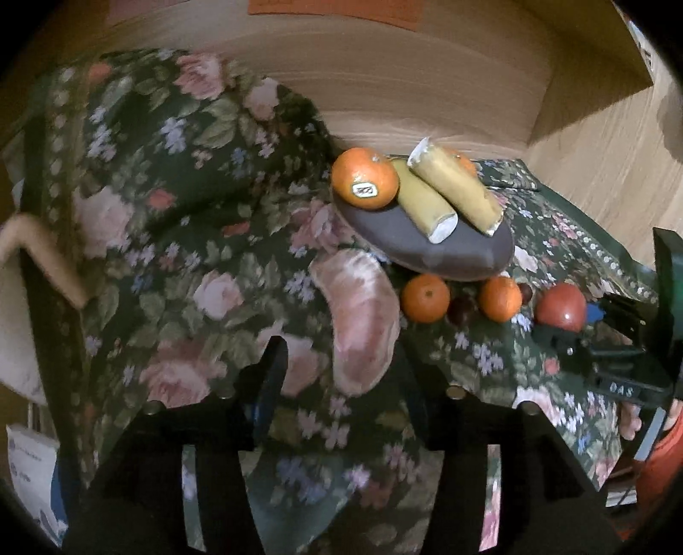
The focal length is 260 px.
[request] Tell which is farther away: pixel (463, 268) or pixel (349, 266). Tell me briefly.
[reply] pixel (463, 268)
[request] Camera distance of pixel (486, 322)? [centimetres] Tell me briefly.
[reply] I'd estimate 17.5 centimetres.
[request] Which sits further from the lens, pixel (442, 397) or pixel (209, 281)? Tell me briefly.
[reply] Farther: pixel (209, 281)
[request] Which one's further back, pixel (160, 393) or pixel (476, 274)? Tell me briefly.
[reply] Farther: pixel (476, 274)
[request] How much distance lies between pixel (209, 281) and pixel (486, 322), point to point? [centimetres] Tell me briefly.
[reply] About 20.5 centimetres apart.
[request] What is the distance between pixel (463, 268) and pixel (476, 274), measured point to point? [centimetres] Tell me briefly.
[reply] Roughly 1.4 centimetres in a straight line.
